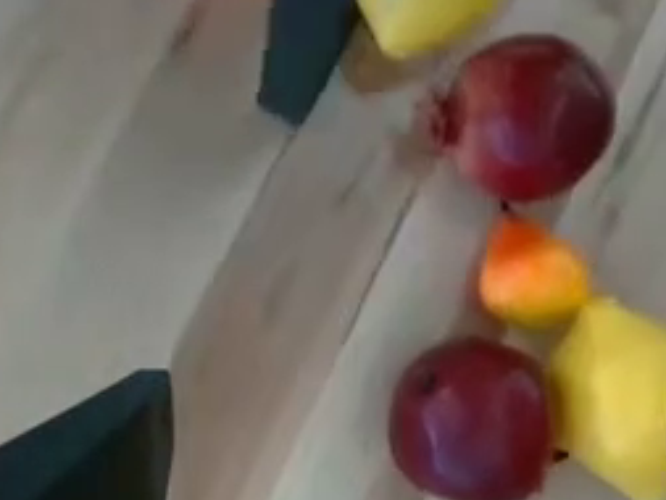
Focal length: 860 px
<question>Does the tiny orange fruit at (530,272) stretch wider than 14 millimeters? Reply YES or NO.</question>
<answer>YES.</answer>
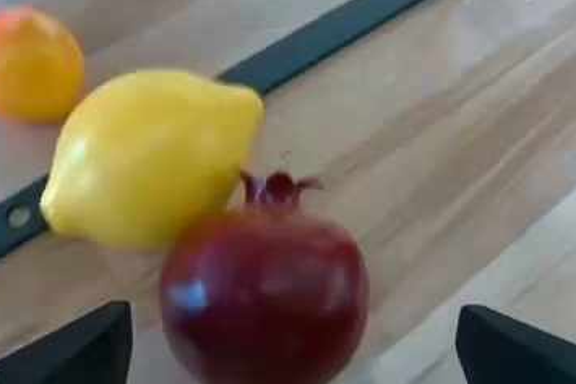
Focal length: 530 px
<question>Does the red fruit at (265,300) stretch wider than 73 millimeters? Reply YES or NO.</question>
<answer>NO.</answer>
